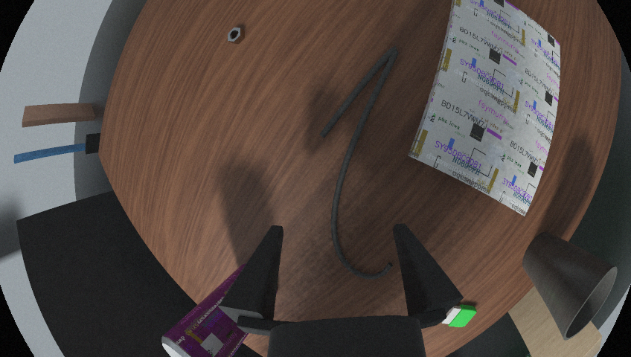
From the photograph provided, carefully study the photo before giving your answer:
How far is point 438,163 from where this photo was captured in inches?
5.25

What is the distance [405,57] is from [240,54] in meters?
0.154

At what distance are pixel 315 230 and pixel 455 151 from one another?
136 mm

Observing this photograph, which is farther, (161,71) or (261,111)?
(161,71)

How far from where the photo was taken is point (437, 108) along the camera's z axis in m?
0.126

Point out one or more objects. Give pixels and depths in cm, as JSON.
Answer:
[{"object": "plug", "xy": [460, 315], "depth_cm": 15.0}, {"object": "book", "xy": [492, 102], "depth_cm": 11.1}, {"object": "can", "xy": [206, 328], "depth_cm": 11.3}, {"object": "nut", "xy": [234, 33], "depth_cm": 16.7}]

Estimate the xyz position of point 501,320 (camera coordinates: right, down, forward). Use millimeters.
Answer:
(1136, 864, 673)

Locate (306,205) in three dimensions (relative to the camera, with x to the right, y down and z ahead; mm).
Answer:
(-8, 24, 182)

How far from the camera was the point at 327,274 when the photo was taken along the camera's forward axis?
0.190 m

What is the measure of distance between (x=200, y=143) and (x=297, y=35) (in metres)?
0.152

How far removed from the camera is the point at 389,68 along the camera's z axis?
5.45 inches

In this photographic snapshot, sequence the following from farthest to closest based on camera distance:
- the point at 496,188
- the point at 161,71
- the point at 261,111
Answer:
the point at 161,71 > the point at 261,111 > the point at 496,188

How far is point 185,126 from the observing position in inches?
8.14

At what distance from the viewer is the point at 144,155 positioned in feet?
0.795

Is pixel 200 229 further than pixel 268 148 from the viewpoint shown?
Yes

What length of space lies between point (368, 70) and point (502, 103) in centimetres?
11.5

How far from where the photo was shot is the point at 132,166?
26.0cm

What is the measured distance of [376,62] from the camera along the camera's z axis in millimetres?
144
